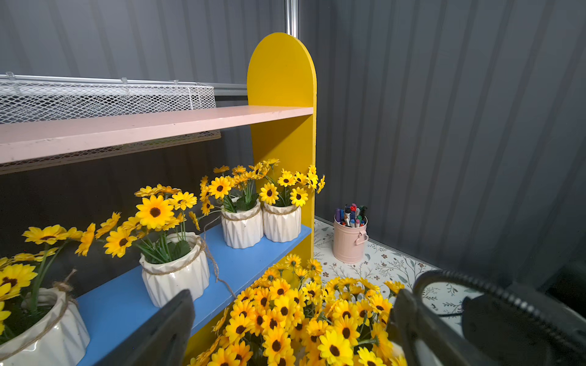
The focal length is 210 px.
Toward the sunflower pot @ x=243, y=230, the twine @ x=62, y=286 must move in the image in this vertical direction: up.
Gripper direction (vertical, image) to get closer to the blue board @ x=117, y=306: down.
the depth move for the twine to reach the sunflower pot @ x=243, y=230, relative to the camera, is farther
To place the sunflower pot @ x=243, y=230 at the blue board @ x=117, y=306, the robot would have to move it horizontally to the left in the image.
